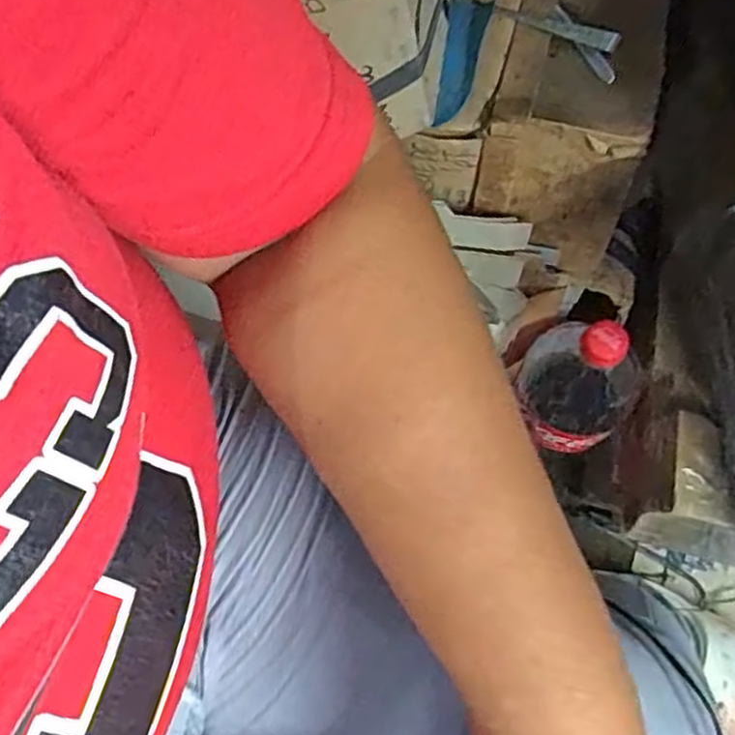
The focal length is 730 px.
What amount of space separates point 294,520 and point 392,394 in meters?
0.104

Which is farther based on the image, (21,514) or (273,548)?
(273,548)

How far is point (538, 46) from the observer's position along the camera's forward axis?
53.2cm

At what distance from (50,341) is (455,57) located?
18.42 inches

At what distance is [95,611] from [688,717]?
26.1 centimetres

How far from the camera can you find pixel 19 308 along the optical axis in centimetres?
13.9

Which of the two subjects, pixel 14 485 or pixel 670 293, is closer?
pixel 14 485

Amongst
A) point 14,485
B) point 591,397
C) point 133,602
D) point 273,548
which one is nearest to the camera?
point 14,485

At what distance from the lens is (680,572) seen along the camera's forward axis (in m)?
0.749

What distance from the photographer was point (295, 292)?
0.754 ft

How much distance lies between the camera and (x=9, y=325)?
0.452ft

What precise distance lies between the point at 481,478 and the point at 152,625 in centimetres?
10.4

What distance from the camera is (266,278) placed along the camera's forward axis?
242mm

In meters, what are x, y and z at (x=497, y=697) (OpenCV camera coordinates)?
(0.036, 0.092, 0.214)

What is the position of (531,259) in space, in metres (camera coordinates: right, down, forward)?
(0.134, -0.090, 0.608)

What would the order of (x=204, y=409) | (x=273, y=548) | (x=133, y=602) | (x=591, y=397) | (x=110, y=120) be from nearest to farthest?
(x=110, y=120)
(x=133, y=602)
(x=204, y=409)
(x=273, y=548)
(x=591, y=397)

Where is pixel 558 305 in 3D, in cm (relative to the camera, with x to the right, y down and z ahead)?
(15.9, -5.3, 62.2)

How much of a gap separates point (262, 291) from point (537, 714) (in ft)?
0.487

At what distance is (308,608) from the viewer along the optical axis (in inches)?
11.90

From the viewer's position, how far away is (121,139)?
6.99 inches

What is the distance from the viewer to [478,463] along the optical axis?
22.0 centimetres

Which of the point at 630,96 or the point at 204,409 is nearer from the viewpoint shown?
the point at 204,409

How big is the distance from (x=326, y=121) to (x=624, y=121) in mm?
345
